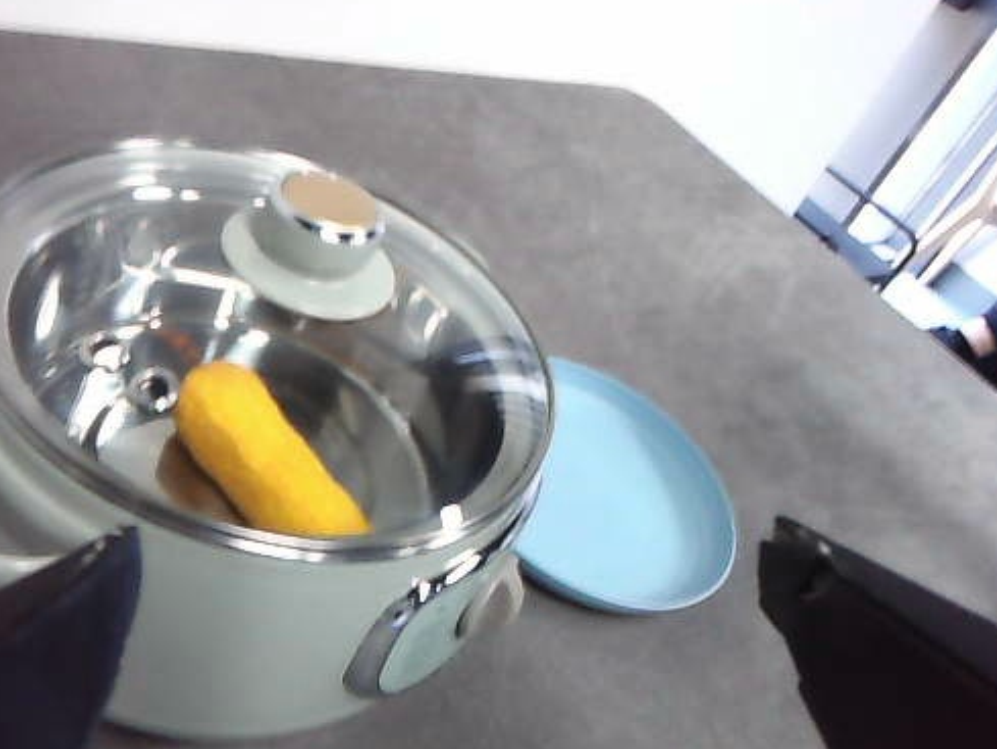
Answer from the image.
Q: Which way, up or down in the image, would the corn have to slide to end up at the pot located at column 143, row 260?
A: Up
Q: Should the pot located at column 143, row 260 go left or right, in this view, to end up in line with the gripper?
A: Right
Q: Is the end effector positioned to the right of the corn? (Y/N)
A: Y
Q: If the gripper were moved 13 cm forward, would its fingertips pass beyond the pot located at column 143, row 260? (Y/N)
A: N
